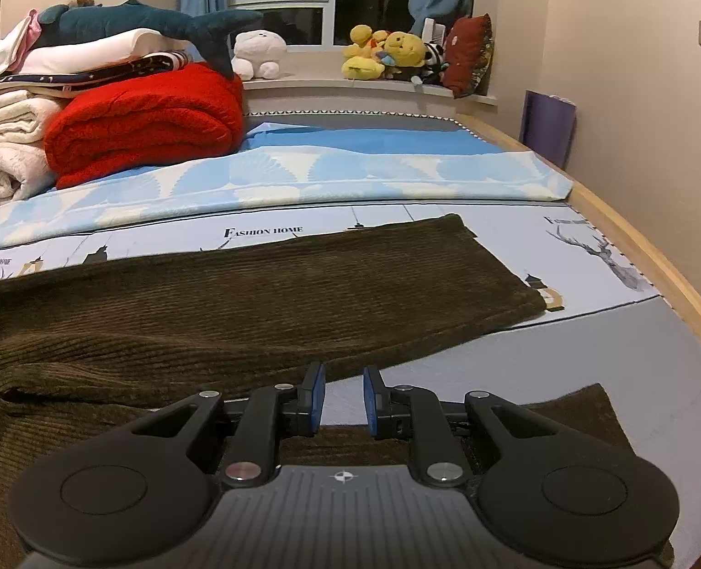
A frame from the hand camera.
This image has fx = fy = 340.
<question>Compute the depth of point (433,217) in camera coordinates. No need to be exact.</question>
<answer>57 cm</answer>
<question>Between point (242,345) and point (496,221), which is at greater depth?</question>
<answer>Point (496,221)</answer>
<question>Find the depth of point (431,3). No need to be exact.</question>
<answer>126 cm</answer>
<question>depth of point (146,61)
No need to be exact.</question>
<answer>63 cm</answer>
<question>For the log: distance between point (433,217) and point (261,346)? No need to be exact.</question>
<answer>38 cm</answer>
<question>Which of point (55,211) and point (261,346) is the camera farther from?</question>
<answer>Point (55,211)</answer>
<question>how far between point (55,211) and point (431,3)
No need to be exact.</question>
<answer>181 cm</answer>
